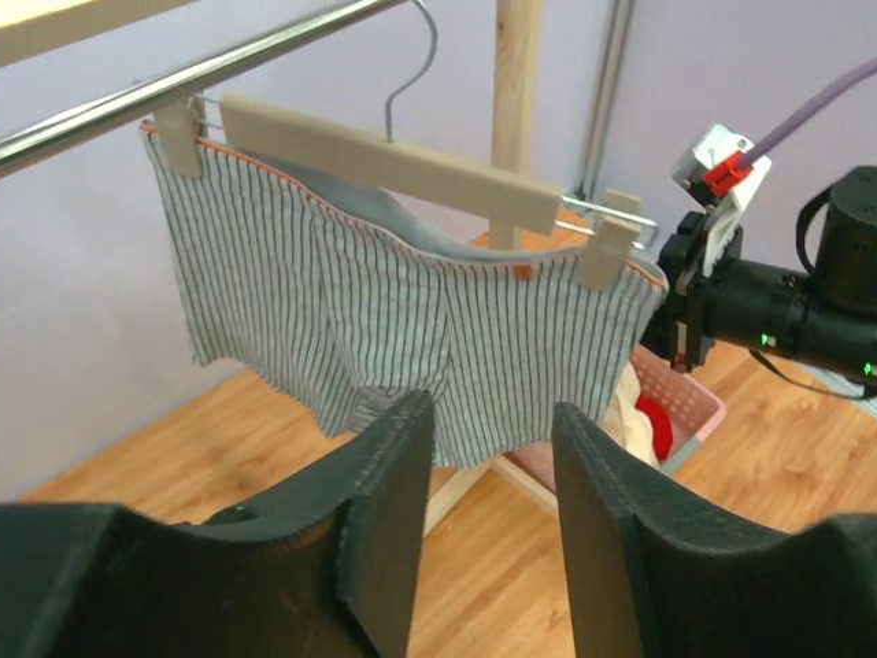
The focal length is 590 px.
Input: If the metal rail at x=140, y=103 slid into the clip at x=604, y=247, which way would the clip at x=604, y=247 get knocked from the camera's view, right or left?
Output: Right.
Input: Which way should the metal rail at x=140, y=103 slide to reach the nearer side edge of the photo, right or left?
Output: Left.
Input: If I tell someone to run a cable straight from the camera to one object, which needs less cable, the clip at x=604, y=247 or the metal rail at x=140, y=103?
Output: The metal rail.
